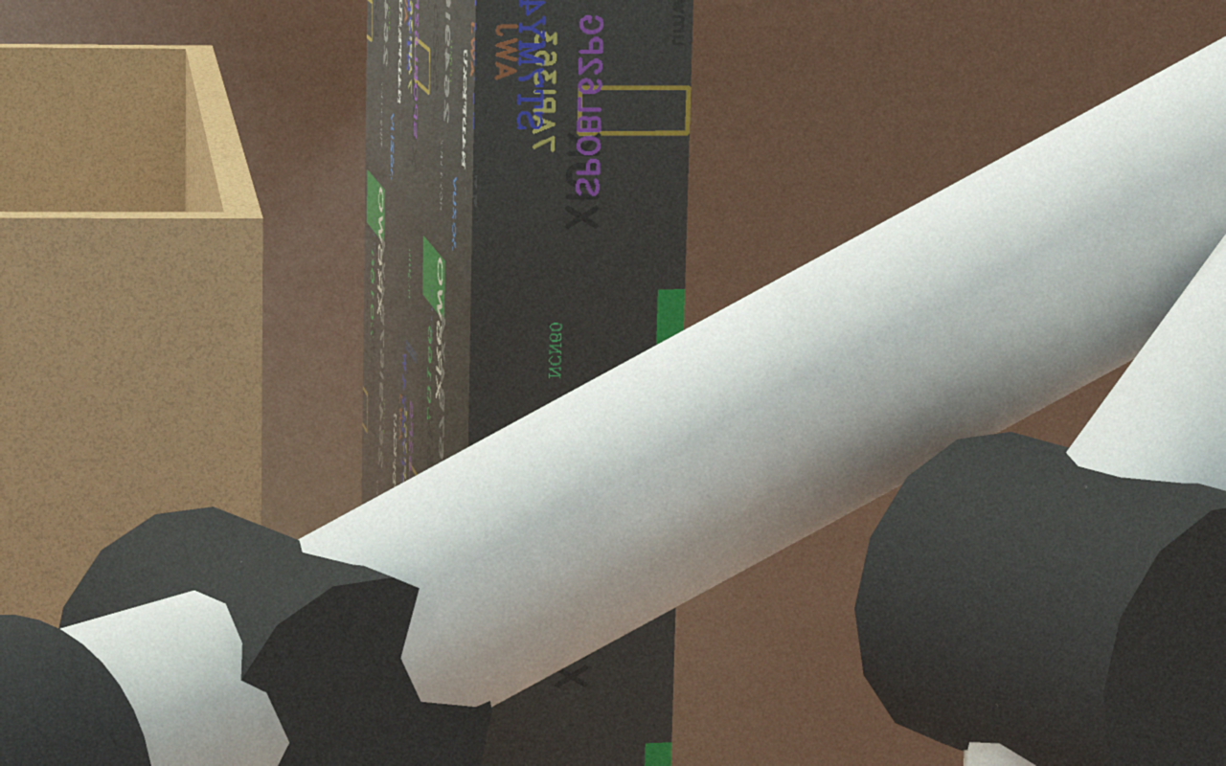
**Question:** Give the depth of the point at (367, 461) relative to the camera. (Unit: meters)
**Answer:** around 1.05 m

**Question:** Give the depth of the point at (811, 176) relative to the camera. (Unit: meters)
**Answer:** around 2.33 m

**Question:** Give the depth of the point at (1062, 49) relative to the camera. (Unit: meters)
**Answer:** around 3.04 m

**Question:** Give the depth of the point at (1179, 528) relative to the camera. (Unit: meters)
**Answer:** around 0.60 m

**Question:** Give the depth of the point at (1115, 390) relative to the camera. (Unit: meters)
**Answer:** around 0.65 m

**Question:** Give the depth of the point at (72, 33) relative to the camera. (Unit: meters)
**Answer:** around 2.98 m

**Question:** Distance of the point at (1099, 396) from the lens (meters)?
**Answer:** around 1.70 m

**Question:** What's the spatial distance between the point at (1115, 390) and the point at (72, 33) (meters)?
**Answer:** around 2.40 m

